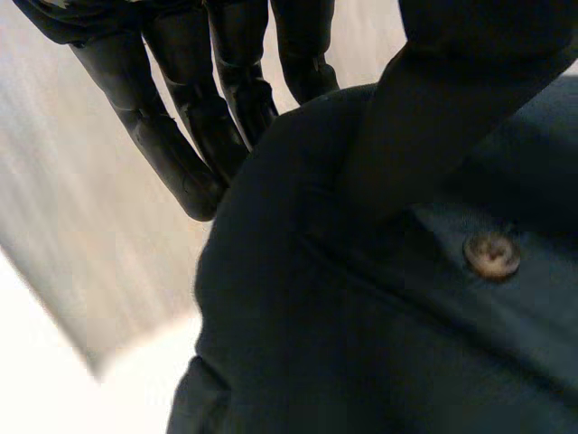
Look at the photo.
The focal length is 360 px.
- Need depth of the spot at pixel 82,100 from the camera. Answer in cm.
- 52.8 cm
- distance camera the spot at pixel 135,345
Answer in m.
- 0.626 m
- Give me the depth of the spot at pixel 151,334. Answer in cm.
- 63.1 cm
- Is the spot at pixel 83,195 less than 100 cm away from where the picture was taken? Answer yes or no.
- Yes
